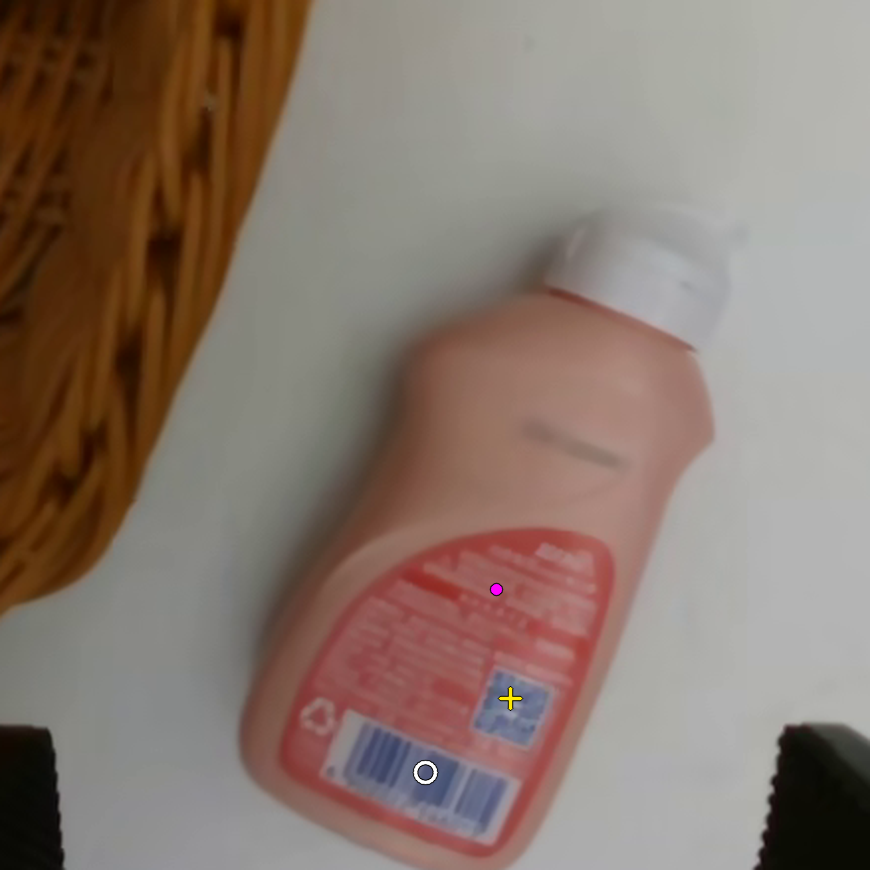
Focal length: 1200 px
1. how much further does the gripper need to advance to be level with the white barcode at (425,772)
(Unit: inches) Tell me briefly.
Around 1.9in to go.
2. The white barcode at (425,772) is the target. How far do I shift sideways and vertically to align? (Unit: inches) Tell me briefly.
That's 0.2in right and 1.5in down.
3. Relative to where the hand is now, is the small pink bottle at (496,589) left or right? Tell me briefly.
From what I can see, right.
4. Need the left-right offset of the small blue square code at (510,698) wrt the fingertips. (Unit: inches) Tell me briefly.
0.7in right or so.
